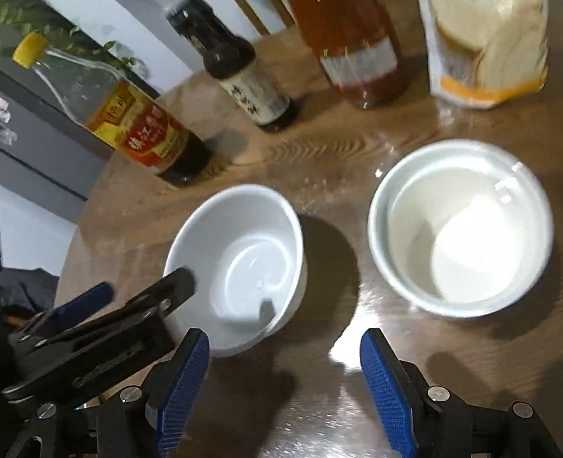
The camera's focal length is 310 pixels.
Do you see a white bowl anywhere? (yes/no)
yes
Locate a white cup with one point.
x=460, y=242
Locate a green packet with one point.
I don't see any green packet in this image.
